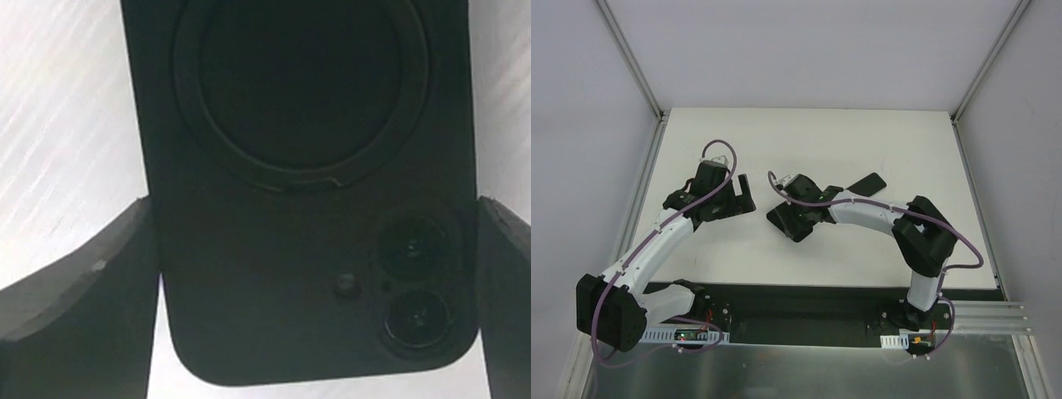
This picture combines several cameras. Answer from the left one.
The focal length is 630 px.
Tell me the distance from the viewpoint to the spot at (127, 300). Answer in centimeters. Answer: About 11.6cm.
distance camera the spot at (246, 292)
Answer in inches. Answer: About 5.8in.
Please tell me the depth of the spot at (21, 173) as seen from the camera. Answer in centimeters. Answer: About 19.4cm.
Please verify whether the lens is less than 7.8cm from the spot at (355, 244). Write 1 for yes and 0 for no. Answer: 0
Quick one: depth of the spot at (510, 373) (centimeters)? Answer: About 11.3cm.
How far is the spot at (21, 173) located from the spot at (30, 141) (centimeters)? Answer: About 1.2cm.
